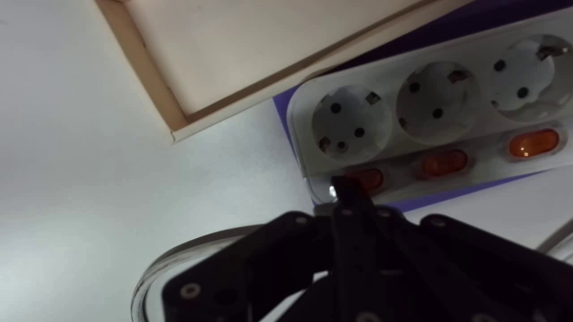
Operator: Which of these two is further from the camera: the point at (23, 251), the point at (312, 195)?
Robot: The point at (23, 251), it's more distant.
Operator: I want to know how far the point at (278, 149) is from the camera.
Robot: Approximately 21.3 centimeters.
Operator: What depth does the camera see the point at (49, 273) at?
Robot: 25.5 centimeters, roughly.
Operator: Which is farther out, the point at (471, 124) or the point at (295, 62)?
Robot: The point at (295, 62) is farther.
